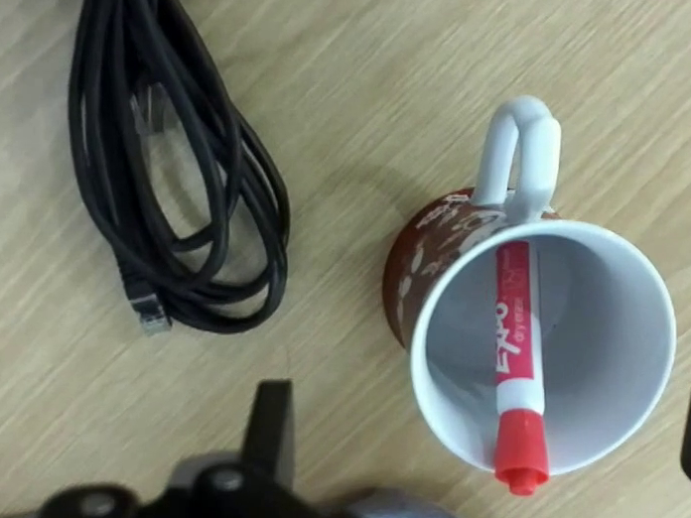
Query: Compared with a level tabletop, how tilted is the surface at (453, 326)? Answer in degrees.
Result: 5
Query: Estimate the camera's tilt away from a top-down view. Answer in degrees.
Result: 14
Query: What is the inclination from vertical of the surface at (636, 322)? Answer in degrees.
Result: 5
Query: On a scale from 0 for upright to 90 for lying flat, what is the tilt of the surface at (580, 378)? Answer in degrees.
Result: 3
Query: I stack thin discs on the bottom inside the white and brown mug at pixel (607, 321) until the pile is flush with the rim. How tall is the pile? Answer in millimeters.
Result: 87
